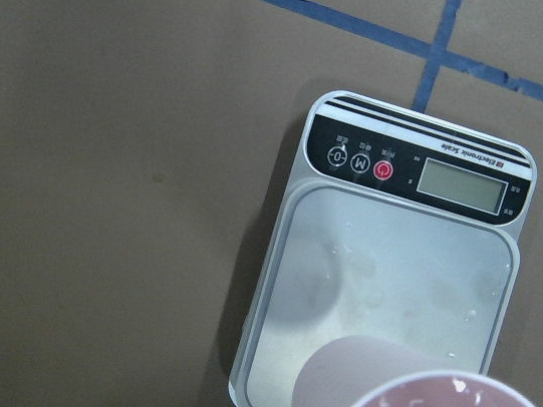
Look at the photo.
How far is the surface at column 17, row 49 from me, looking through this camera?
About 11.1 in

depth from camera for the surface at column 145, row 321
About 11.7 in

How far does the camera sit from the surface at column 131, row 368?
About 11.8 in

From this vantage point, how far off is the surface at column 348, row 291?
About 10.7 in

